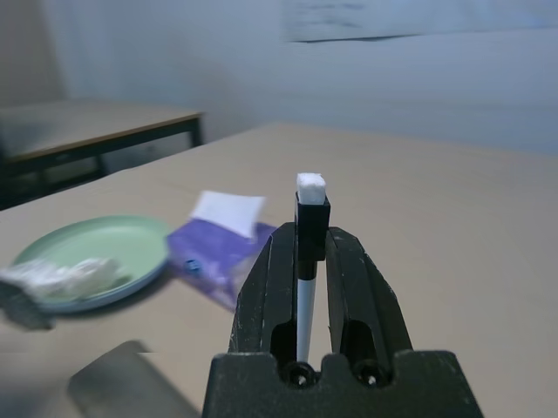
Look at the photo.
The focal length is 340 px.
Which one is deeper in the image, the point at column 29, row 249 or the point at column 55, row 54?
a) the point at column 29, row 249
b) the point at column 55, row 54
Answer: b) the point at column 55, row 54
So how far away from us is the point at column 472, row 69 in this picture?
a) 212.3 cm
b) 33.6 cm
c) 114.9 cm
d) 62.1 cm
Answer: c) 114.9 cm
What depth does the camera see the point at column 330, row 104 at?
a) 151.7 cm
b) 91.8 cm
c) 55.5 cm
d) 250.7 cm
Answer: a) 151.7 cm
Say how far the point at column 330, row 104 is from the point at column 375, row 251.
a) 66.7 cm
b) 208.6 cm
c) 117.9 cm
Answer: c) 117.9 cm
